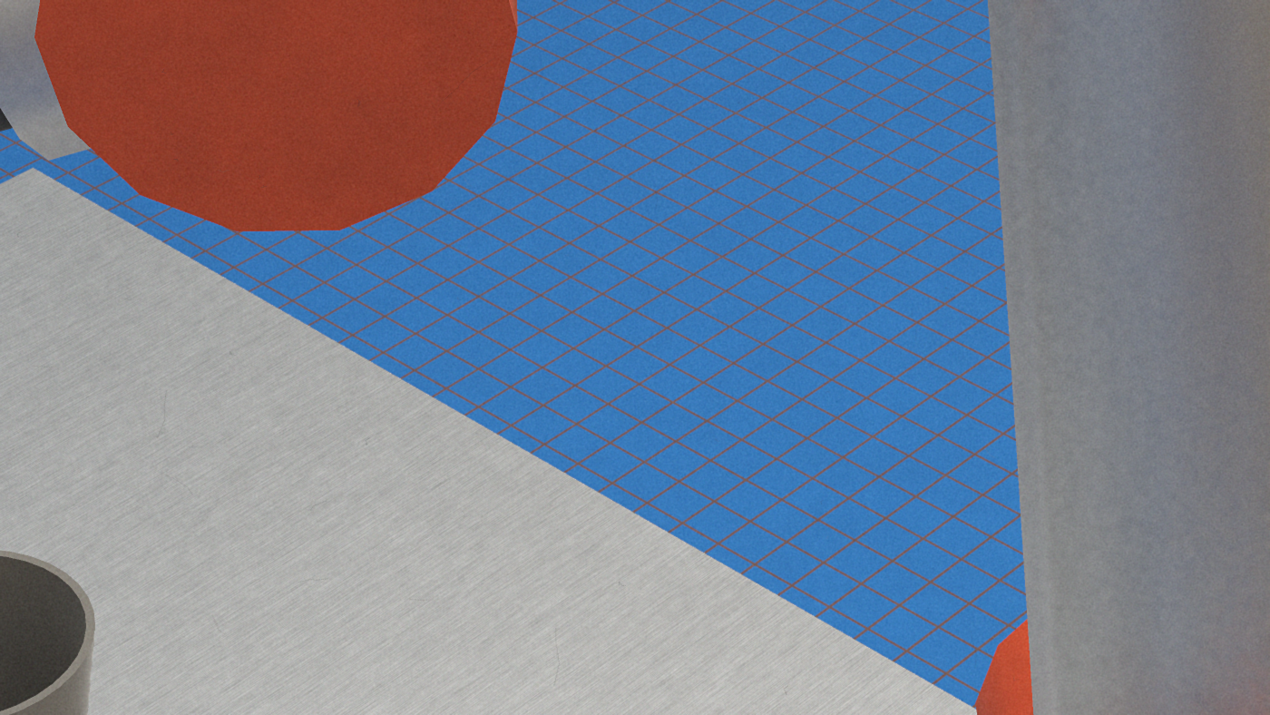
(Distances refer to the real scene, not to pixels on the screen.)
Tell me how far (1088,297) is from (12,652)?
495 millimetres

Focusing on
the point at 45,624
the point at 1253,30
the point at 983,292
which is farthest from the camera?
the point at 983,292

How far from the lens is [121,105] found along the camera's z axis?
28.87 inches

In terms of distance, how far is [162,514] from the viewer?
1.30 metres

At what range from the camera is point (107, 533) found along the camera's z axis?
1287 millimetres

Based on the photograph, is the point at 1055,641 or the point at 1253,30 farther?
the point at 1055,641

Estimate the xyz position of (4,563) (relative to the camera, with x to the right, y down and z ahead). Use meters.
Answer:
(-0.215, 0.071, 1.143)

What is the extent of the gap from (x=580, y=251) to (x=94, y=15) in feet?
7.81

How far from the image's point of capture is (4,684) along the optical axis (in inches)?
45.84

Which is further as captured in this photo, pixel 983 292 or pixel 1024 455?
pixel 983 292

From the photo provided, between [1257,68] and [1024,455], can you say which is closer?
[1257,68]

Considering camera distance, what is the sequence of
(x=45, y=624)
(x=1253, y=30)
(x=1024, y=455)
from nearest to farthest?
(x=1253, y=30) < (x=1024, y=455) < (x=45, y=624)

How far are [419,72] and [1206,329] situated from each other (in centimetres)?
20.6

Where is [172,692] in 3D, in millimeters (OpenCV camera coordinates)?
(-168, 122, 1212)

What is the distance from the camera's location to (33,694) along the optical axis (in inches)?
45.76

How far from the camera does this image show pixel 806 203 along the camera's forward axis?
3.17 meters

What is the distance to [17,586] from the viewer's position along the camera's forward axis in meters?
1.15

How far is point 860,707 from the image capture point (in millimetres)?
1205

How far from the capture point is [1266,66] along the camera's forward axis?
0.77m

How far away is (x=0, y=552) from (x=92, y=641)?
0.194 ft

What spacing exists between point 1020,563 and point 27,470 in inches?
59.74

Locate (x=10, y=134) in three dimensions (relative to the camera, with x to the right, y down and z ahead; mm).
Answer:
(-611, -218, 3268)

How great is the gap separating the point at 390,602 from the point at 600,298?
70.50 inches
